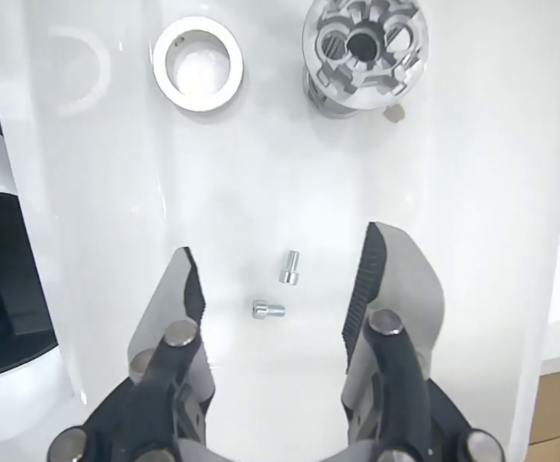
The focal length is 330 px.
**Tell me the distance between the spot at (45, 389) and the geared hub @ (366, 46).
A: 1.306 m
B: 0.707 m
C: 2.412 m
D: 4.455 m**
B

**Let me know whether the translucent bin @ (551, 146) is farther from the camera than 0.12 m.
A: No
B: Yes**
B

**The spot at (147, 139) or the geared hub @ (366, 46), which one's closer?
A: the spot at (147, 139)
B: the geared hub @ (366, 46)**
B

**Out of the spot at (97, 364) and the spot at (18, 379), which is closer in?
A: the spot at (97, 364)
B: the spot at (18, 379)**
A

**How far off is the spot at (482, 371) from the spot at (97, 364)?
A: 0.407 m
B: 0.282 m
C: 0.586 m**
B

